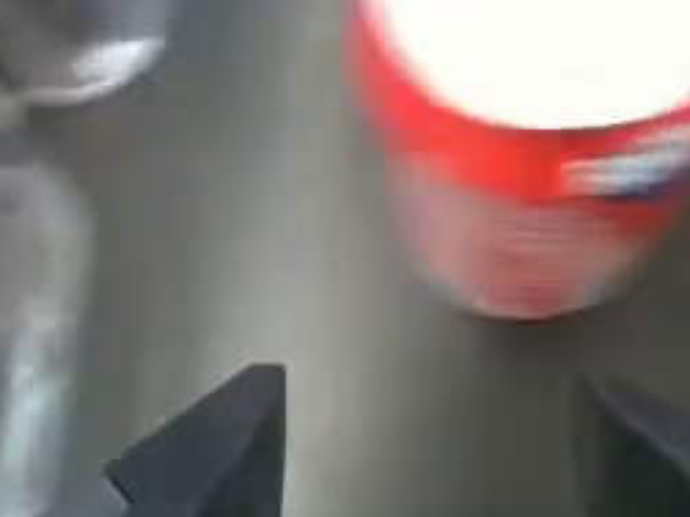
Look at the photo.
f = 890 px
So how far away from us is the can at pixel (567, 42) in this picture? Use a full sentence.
The distance between the lens and the can at pixel (567, 42) is 12.6 centimeters.
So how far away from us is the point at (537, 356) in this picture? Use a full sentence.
The distance between the lens and the point at (537, 356) is 24.0 centimeters.
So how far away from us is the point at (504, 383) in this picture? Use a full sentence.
The distance between the lens and the point at (504, 383) is 24.0 centimeters.
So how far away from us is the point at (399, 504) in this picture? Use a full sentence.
The distance between the lens and the point at (399, 504) is 23.5 centimeters.
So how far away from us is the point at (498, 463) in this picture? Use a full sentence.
The distance between the lens and the point at (498, 463) is 23.5 centimeters.
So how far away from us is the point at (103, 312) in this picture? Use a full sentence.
The distance between the lens and the point at (103, 312) is 25.9 centimeters.
